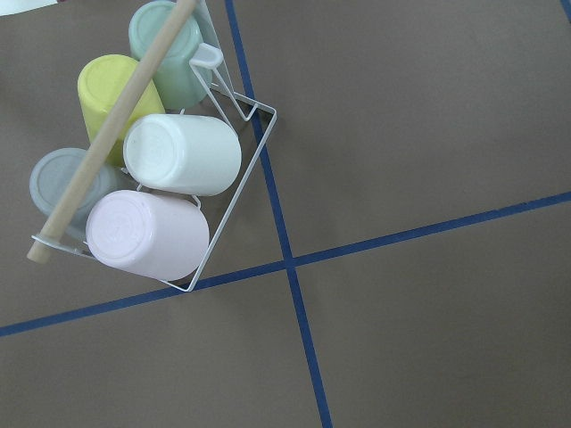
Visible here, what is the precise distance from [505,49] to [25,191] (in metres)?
0.588

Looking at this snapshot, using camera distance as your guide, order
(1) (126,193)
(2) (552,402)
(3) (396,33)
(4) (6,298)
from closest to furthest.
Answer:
(1) (126,193) → (2) (552,402) → (4) (6,298) → (3) (396,33)

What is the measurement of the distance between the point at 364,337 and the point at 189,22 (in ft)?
1.116

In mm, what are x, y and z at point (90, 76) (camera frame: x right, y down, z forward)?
(-153, -110, 325)

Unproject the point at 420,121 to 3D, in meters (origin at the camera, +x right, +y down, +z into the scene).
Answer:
(0.155, -0.109, 0.478)

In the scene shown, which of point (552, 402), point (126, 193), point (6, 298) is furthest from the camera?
point (6, 298)

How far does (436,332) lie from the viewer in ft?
1.411

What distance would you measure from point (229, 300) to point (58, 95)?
326 millimetres

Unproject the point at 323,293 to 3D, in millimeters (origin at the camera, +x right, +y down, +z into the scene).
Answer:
(40, 83, 443)

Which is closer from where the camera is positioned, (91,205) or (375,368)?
(91,205)

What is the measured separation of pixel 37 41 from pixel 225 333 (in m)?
0.433

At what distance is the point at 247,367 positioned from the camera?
431 millimetres

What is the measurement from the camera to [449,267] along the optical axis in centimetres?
44.3

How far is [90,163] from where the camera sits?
300mm

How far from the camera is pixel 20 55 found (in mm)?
518

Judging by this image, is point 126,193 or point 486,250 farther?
point 486,250

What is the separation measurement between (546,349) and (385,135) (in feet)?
0.921

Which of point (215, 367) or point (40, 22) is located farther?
point (40, 22)

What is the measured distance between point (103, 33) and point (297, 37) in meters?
0.244

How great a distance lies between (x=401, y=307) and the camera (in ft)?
1.433

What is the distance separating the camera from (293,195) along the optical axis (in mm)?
467

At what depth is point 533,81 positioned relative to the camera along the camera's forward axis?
0.482 metres

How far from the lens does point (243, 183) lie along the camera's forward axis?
47.0 centimetres
